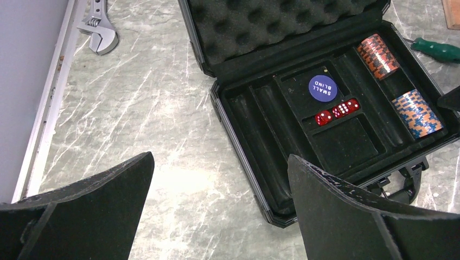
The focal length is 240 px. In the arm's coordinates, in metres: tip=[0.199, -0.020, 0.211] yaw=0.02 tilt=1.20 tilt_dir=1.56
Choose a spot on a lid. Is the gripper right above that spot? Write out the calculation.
Lid: pixel (234, 26)
Spot straight below the gripper: (214, 185)
Error right in the picture ≈ 0.019 m
Error up in the picture ≈ 0.200 m
Picture right, in the arm's axes = (cos(yaw), sin(yaw)) = (cos(0.02), sin(0.02)) = (1.000, 0.020)
Picture up, in the arm's axes = (-sin(yaw), cos(yaw)) = (-0.020, 1.000)
Move = error right × picture right + error up × picture up = 0.019 × (1.000, 0.020) + 0.200 × (-0.020, 1.000) = (0.015, 0.200) m
New position = tip + move = (0.199, -0.020) + (0.015, 0.200) = (0.214, 0.180) m
Length of the move = √(0.015² + 0.200²) = 0.201 m
Lined up (within 0.02 m)? 0.201 ≥ 0.02, so no
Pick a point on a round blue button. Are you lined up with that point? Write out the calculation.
Round blue button: pixel (321, 85)
Spot straight below the gripper: (214, 185)
Error right in the picture ≈ 0.171 m
Error up in the picture ≈ 0.161 m
Picture right, in the arm's axes = (cos(yaw), sin(yaw)) = (cos(0.02), sin(0.02)) = (1.000, 0.020)
Picture up, in the arm's axes = (-sin(yaw), cos(yaw)) = (-0.020, 1.000)
Move = error right × picture right + error up × picture up = 0.171 × (1.000, 0.020) + 0.161 × (-0.020, 1.000) = (0.168, 0.164) m
New position = tip + move = (0.199, -0.020) + (0.168, 0.164) = (0.367, 0.144) m
Length of the move = √(0.168² + 0.164²) = 0.235 m
Lined up (within 0.02 m)? 0.235 ≥ 0.02, so no
